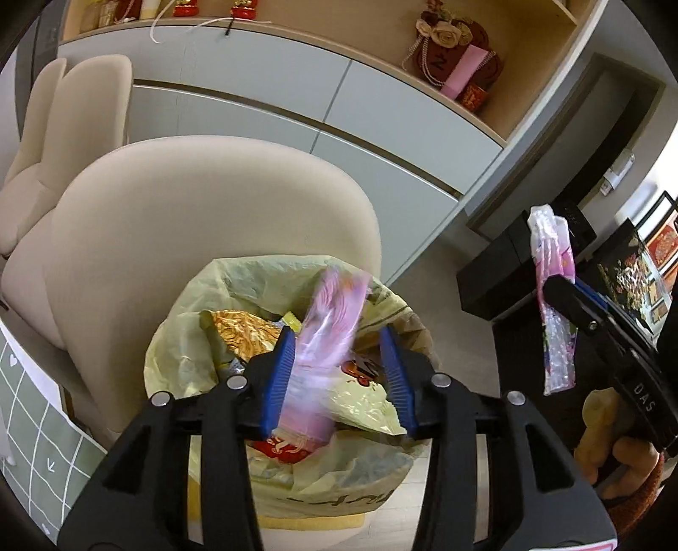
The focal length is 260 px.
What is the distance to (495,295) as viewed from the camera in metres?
1.377

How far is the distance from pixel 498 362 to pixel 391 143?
1.524 meters

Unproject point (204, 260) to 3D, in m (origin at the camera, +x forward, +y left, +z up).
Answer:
(0.207, 0.116, 0.008)

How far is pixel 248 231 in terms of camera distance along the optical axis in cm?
21.6

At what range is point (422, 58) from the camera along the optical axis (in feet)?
1.804

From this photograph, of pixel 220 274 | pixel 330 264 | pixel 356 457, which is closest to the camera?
pixel 356 457

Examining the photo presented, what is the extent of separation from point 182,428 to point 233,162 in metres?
0.191

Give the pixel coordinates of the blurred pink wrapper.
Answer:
[326,335]

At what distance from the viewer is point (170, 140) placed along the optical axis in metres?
0.161

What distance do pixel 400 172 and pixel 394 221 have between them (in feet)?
0.505

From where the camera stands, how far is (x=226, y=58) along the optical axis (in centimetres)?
41.5

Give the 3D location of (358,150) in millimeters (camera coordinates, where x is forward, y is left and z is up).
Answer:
(578, -51, 284)

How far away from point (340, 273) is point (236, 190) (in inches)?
4.84

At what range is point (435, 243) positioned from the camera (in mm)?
1813

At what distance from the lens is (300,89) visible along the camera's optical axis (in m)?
0.478

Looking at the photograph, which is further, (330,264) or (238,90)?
(238,90)

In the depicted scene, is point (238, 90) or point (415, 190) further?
point (415, 190)

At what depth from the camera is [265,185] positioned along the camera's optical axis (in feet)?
0.676

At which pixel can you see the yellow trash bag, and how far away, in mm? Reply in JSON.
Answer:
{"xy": [187, 339], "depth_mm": 144}
